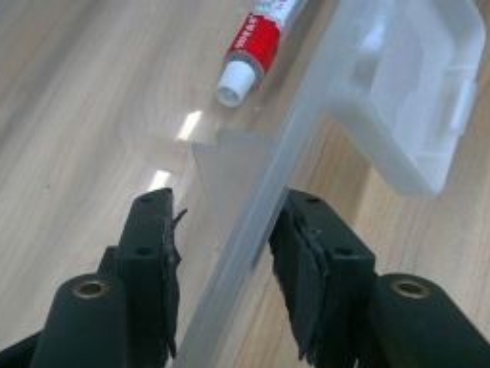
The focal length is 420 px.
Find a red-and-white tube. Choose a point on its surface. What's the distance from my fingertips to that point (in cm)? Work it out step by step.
Where the fingertips would meet: at (232, 237), depth ≈ 11.2 cm
Red-and-white tube: at (255, 45), depth ≈ 19.1 cm
Forward = object depth - fingertip depth = 19.1 - 11.2 = 7.9 cm
Right of the fingertips ≈ 1.8 cm
Down from the fingertips ≈ -8.7 cm
Distance = √(forward² + right² + down²) = √(7.9² + 1.8² + (-8.7)²) = 11.9 cm
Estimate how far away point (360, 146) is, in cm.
11.1
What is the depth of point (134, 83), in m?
0.222
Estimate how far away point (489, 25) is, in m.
0.204
